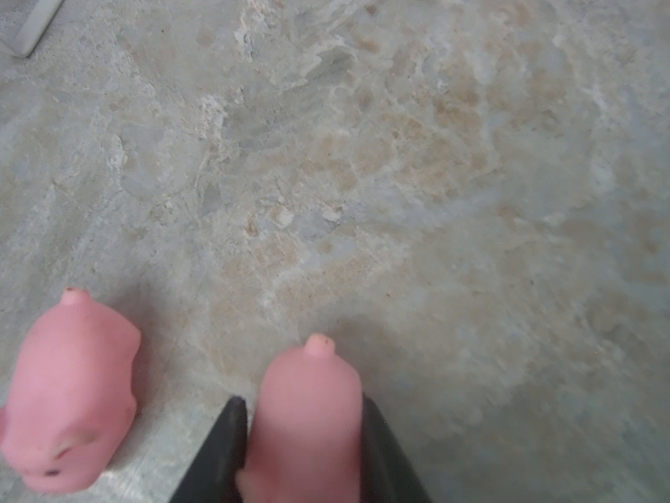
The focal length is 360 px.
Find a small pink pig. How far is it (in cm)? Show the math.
Location: (309, 392)
Edges: (249, 439), (360, 431)
Apparent size = √((360 − 249)² + (439 − 431)²) = 111 px
Actual size ≈ 2.6 cm
Distance = focal length × actual size ÷ apparent size = 360 × 2.6 ÷ 111 = 8.4 cm
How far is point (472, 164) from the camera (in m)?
0.12
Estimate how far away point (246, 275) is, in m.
0.12
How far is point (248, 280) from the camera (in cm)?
11.9
